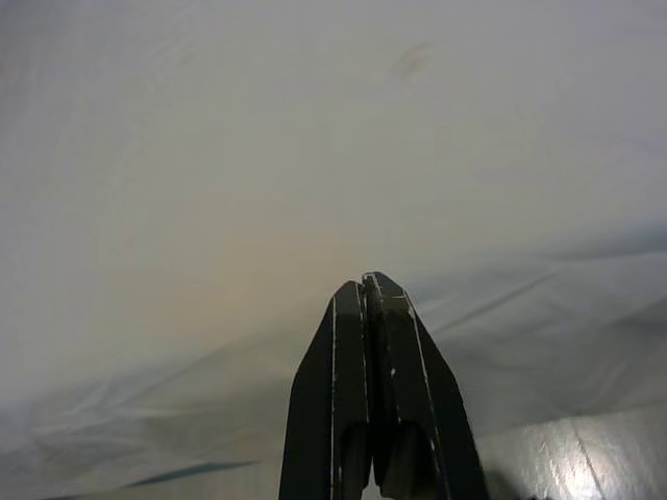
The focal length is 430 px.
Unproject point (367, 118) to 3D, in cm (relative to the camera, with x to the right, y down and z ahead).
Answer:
(1.8, -8.3, 27.2)

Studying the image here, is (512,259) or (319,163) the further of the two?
(319,163)

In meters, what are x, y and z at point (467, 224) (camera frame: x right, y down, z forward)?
(0.065, -0.013, 0.215)

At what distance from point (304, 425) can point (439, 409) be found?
0.070ft

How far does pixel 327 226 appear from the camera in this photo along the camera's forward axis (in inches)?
9.58

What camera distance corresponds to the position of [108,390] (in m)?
0.269

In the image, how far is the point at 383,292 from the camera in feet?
0.294

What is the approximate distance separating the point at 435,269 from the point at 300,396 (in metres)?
0.152

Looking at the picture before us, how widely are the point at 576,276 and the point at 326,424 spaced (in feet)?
0.575

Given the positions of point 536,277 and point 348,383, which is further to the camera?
point 536,277

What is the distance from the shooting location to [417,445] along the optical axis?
0.217 feet

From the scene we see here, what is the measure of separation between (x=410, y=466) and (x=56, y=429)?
0.306 m

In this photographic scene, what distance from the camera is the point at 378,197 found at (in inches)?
9.43

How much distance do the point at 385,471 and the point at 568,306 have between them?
0.170m

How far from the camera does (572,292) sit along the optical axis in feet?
0.668

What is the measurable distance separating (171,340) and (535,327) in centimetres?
20.6

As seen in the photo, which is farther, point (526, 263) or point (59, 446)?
point (59, 446)

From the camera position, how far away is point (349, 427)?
66 mm

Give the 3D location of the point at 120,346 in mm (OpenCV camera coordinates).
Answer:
(-140, 62, 275)

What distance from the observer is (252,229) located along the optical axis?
0.266 m

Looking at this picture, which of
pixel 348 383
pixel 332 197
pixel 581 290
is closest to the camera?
pixel 348 383

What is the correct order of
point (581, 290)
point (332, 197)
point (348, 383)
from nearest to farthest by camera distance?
1. point (348, 383)
2. point (581, 290)
3. point (332, 197)

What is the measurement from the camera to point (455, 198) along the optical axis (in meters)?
0.222
